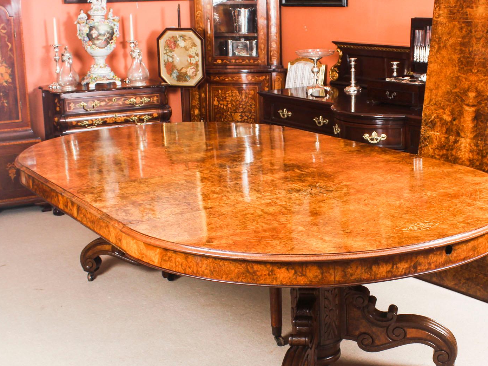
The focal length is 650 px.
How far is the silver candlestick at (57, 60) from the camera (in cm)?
540.2
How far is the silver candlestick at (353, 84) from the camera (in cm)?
502.7
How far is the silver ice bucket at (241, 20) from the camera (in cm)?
604.7
